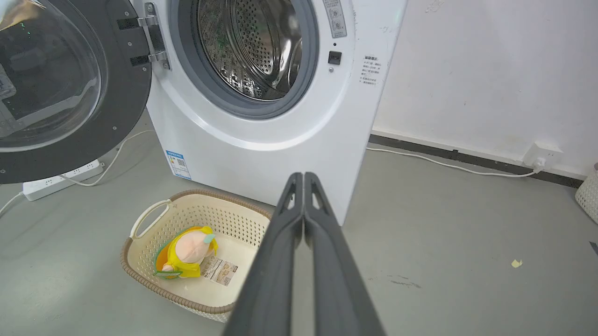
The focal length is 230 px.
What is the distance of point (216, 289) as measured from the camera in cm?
54.5

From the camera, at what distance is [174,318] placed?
0.496 metres

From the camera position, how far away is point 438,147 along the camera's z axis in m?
0.984

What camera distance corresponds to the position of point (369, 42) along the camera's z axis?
1.215ft

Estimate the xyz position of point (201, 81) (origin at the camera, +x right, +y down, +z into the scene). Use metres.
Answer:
(-0.235, -0.202, 0.553)

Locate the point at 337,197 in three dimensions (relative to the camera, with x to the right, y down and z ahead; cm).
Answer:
(10.2, 8.4, 60.4)

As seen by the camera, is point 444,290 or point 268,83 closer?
point 444,290

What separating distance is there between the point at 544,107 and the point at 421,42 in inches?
19.54

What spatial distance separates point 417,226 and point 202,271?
644 millimetres

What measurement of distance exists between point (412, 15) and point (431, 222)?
69.3 centimetres

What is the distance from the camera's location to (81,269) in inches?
22.37

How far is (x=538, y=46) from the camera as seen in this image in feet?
2.244

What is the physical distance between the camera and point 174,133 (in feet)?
2.180

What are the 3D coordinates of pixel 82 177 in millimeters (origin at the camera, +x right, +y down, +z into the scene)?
(-794, 46, 816)

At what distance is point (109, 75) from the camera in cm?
45.9

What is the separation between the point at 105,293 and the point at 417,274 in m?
0.785

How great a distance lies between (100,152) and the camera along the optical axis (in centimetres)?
52.1

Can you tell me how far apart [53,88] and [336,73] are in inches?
21.08

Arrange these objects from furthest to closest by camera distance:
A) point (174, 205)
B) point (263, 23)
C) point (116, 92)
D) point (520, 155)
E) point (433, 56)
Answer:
1. point (520, 155)
2. point (433, 56)
3. point (263, 23)
4. point (174, 205)
5. point (116, 92)

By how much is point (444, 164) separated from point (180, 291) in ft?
3.442

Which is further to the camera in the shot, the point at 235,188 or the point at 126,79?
the point at 235,188

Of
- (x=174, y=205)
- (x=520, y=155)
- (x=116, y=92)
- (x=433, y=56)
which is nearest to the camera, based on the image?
(x=116, y=92)

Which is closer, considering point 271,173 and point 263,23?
point 271,173
